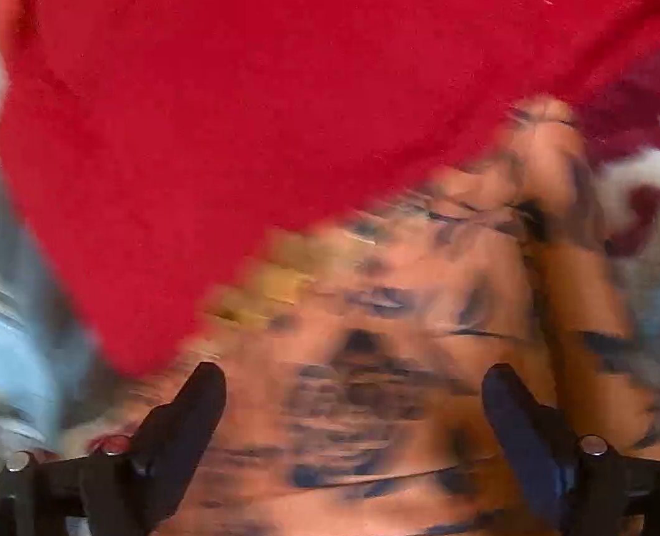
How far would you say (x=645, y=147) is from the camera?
124 mm

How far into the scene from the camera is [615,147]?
0.451 feet

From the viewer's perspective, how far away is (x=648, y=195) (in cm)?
11.9

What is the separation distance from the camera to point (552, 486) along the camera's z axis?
62 mm

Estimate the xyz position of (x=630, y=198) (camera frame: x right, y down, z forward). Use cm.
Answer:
(12.8, -2.8, 12.7)

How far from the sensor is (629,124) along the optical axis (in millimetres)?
133

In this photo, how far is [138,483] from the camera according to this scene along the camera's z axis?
6.5 centimetres

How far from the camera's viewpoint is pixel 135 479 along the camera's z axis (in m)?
0.065

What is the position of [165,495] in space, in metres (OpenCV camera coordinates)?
(-0.037, 0.050, 0.069)

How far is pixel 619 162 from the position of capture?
0.135 metres

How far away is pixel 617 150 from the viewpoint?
0.449ft
